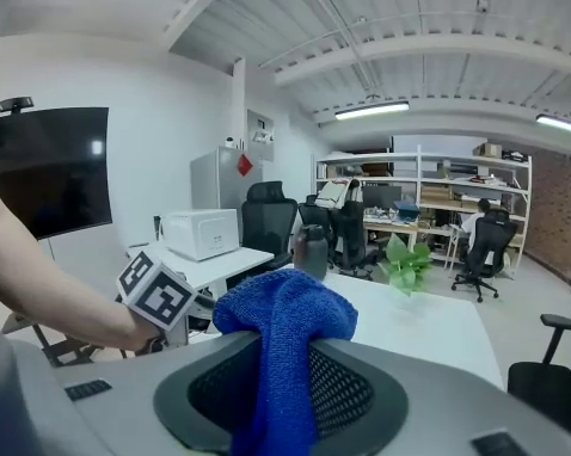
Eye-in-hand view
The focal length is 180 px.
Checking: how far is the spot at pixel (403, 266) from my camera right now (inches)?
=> 16.6in
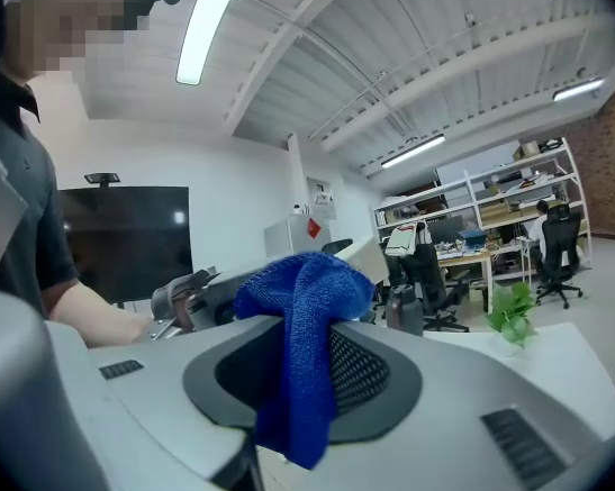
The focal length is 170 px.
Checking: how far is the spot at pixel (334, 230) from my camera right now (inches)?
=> 93.5in
